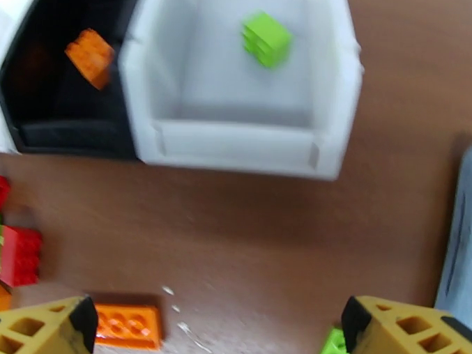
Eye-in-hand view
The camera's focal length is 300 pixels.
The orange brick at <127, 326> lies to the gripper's left.
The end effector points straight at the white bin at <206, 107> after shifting 0.7 in to the left and 1.2 in up.
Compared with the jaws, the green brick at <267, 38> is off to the right.
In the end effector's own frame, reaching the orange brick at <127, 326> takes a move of 2.8 in to the left, 3.6 in down and 2.0 in forward.
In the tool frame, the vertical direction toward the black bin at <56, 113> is up.
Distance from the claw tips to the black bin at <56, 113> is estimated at 9.0 in.
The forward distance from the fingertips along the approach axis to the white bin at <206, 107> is 5.9 in.
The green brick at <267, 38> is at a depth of 7.0 in.
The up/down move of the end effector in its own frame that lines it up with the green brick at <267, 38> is 3.2 in up.
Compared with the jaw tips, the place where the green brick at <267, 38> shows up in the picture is higher.
